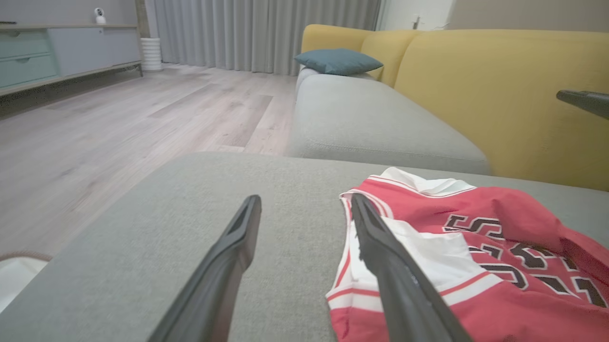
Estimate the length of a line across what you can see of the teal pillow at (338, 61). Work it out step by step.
True size ≈ 64.2 cm
Edge pixels: (295, 57), (382, 66)
Size in the image = √((382 - 295)² + (66 - 57)²) = 87 px
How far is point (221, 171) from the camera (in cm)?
36.8
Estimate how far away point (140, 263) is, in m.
0.216
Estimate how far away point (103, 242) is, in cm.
24.0
